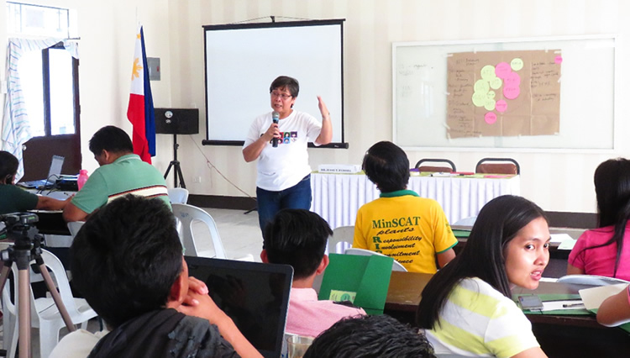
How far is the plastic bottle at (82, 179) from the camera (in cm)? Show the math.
Edge pixels: (85, 169), (78, 189)
Physical size ~ 13.7 cm
Size in pixels = sqrt((85 - 78)**2 + (189 - 169)**2) = 21 px
Focal length ~ 710 px
Depth = focal length * physical size / size in pixels = 710 * 13.7 / 21 = 463.2 cm
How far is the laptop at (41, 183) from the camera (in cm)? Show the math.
Edge pixels: (25, 187), (63, 156)
Physical size ~ 34.0 cm
Size in pixels = sqrt((63 - 25)**2 + (187 - 156)**2) = 49 px
Depth = focal length * physical size / size in pixels = 710 * 34.0 / 49 = 492.7 cm
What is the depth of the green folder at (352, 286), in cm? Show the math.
Edge pixels: (323, 273), (388, 290)
Physical size ~ 20.7 cm
Size in pixels = sqrt((388 - 323)**2 + (290 - 273)**2) = 67 px
Depth = focal length * physical size / size in pixels = 710 * 20.7 / 67 = 219.4 cm
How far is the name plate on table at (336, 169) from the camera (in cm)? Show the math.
Edge pixels: (317, 168), (361, 169)
Physical size ~ 32.8 cm
Size in pixels = sqrt((361 - 317)**2 + (169 - 168)**2) = 44 px
Depth = focal length * physical size / size in pixels = 710 * 32.8 / 44 = 529.3 cm
